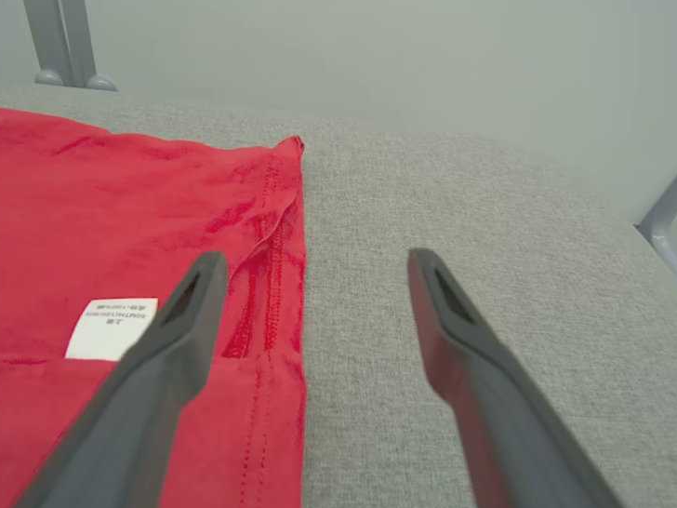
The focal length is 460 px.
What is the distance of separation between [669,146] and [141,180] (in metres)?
0.82

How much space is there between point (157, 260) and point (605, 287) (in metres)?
0.24

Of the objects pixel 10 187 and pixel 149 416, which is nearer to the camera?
pixel 149 416

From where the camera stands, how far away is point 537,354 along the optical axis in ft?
0.74

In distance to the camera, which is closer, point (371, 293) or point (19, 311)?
point (19, 311)

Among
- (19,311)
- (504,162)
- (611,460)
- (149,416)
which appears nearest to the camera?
(149,416)

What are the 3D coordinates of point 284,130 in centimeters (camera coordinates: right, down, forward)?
(-4.0, -9.0, 32.9)

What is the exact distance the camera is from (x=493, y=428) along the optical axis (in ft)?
0.23

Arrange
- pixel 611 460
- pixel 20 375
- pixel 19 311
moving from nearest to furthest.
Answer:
pixel 20 375
pixel 19 311
pixel 611 460

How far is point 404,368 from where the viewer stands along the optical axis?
0.20 metres

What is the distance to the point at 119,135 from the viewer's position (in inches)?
10.22

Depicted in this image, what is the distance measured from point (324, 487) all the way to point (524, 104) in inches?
26.13

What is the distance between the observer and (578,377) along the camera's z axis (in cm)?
22.0

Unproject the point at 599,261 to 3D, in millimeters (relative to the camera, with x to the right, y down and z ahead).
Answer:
(158, 4, 293)

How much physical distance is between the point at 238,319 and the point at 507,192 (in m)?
0.22

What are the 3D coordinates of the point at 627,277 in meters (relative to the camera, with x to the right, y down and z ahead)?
(0.173, 0.014, 0.290)

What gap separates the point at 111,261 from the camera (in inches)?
7.89

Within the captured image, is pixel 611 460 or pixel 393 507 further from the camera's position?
pixel 611 460

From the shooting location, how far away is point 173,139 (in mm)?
290

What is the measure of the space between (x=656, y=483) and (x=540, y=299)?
0.09 m

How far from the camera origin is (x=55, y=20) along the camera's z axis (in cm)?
54.5

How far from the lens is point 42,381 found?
15.4 cm

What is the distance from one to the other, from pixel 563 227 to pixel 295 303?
0.20 metres
